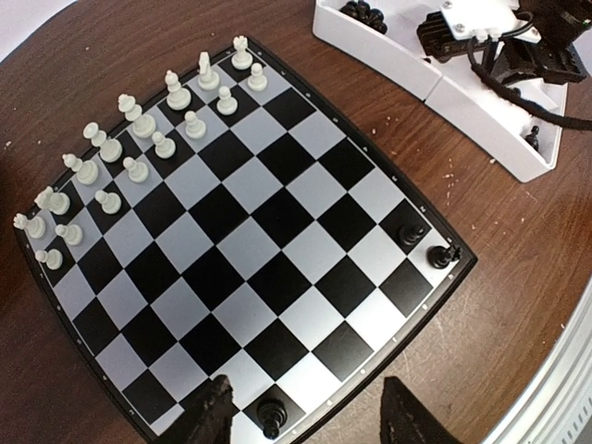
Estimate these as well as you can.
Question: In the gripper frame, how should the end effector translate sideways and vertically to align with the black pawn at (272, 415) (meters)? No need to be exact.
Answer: It's 0.02 m to the left and 0.09 m down in the gripper's frame.

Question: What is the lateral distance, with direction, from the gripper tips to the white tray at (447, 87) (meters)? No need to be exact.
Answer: Best guess: 0.12 m to the right.

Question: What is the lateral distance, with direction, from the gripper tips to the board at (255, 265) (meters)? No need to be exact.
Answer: Best guess: 0.03 m to the left.

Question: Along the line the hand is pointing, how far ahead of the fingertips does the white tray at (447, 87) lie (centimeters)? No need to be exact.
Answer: Still 20 cm.

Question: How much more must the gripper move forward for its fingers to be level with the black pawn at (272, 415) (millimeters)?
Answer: The black pawn at (272, 415): 48 mm.

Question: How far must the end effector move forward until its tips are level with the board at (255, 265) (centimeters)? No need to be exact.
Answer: 11 cm.

